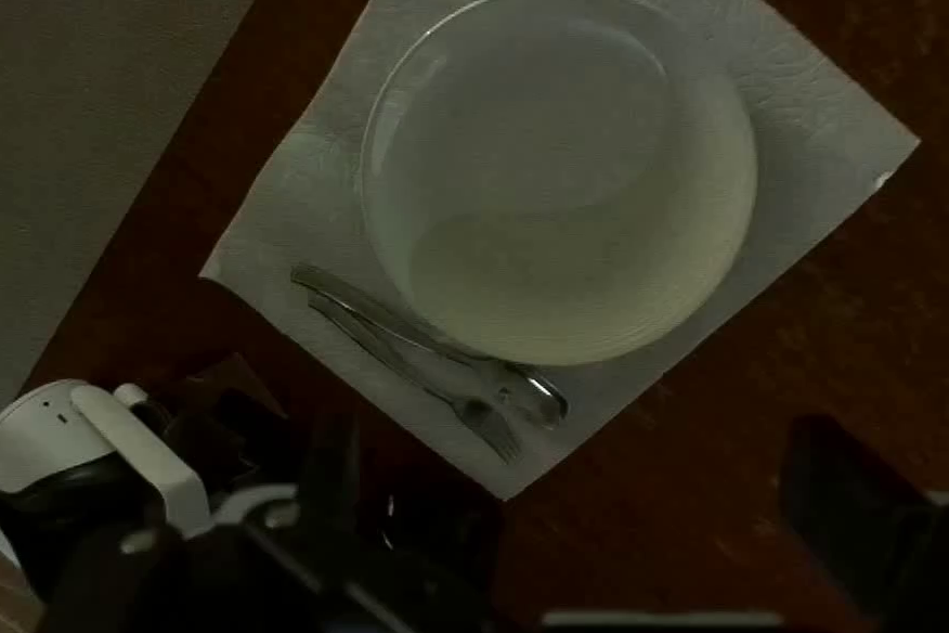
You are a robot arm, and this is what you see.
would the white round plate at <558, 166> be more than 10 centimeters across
Yes.
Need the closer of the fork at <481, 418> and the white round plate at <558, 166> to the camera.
white round plate
